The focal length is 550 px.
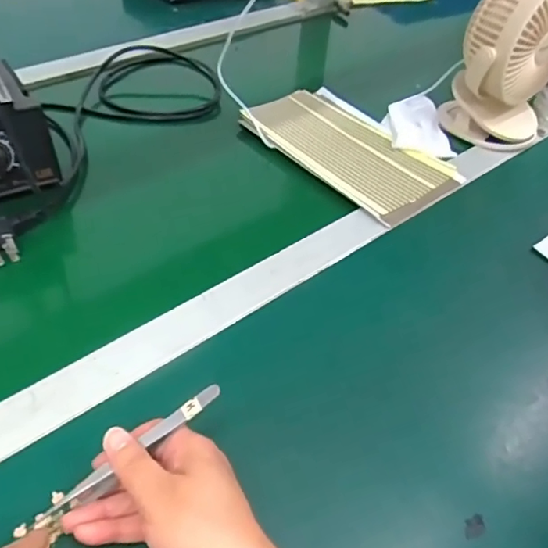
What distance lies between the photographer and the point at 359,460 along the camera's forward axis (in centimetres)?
56.9

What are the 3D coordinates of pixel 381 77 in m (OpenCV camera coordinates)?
(0.246, -0.453, 1.267)

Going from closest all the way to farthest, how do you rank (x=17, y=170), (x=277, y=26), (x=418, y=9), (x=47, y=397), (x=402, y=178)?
(x=47, y=397)
(x=17, y=170)
(x=402, y=178)
(x=277, y=26)
(x=418, y=9)

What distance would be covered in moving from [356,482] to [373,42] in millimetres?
1014

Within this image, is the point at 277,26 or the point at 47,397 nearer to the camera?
the point at 47,397

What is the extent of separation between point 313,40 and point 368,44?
0.277 meters

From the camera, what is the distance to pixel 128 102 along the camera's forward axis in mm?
711

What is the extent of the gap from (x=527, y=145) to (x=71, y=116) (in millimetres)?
564

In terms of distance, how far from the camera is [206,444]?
313mm

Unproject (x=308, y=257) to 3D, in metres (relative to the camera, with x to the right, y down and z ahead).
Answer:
(0.032, -0.015, 0.513)

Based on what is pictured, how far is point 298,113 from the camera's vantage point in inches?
27.33

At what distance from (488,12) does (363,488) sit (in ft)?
1.730

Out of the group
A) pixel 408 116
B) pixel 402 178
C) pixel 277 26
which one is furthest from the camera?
pixel 277 26

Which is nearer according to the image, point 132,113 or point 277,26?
point 132,113

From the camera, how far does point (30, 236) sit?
0.528 meters

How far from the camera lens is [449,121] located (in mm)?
727

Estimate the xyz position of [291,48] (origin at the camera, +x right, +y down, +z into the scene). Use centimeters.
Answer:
(3.2, -41.8, 102.3)

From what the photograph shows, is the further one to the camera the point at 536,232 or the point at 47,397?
the point at 536,232

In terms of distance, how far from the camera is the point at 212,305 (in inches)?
18.14

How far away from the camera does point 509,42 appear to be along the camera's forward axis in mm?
582

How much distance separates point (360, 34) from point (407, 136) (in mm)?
708

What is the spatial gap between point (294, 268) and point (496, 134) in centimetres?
34.8

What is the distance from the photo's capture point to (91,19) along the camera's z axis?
1.026 metres
